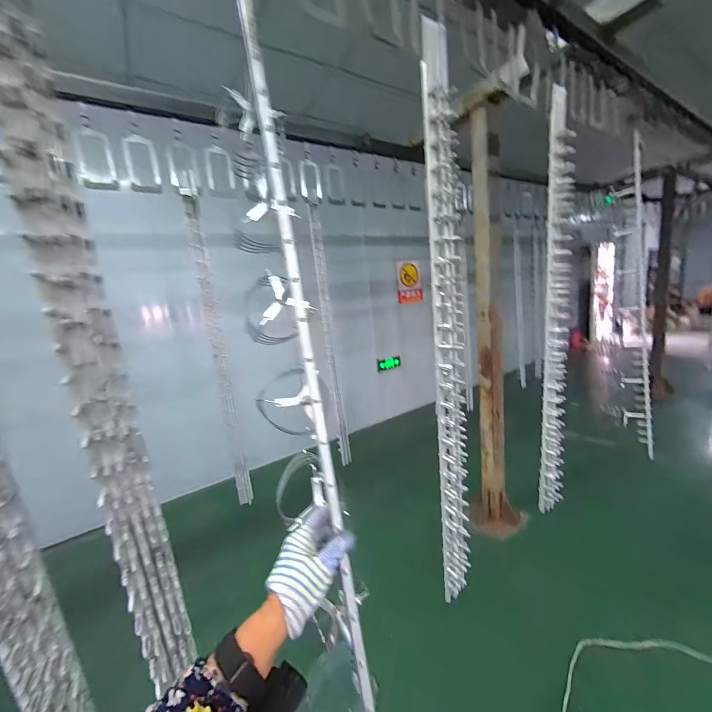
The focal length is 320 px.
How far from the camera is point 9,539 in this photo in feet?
1.373

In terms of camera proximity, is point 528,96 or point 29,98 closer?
point 29,98

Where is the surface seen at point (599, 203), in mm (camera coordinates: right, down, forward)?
(1258, -786, 1627)

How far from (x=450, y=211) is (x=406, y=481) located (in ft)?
7.112

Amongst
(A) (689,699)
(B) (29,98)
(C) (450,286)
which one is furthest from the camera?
(A) (689,699)

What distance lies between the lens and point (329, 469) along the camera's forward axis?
40.6 cm

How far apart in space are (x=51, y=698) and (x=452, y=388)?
94.6 centimetres

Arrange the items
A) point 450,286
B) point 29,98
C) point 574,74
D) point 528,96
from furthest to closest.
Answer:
1. point 574,74
2. point 528,96
3. point 450,286
4. point 29,98

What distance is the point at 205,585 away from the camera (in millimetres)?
1763

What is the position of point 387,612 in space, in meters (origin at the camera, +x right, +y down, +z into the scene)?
(0.228, 1.837, 2.255)

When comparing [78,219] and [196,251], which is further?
[196,251]

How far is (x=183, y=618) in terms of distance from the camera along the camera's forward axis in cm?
56.7

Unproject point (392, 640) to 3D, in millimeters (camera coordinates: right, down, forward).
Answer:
(251, 1957, 2168)

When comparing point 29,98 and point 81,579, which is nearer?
point 29,98

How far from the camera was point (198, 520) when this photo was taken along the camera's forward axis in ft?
5.771

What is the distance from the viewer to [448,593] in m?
1.016

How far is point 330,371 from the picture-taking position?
5.948 feet

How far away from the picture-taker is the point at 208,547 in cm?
180.5

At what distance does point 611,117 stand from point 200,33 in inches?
66.38

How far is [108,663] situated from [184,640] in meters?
1.424

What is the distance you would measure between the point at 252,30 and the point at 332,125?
1601 mm

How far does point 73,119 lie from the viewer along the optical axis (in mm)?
1057

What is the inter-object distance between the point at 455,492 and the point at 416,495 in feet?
5.536
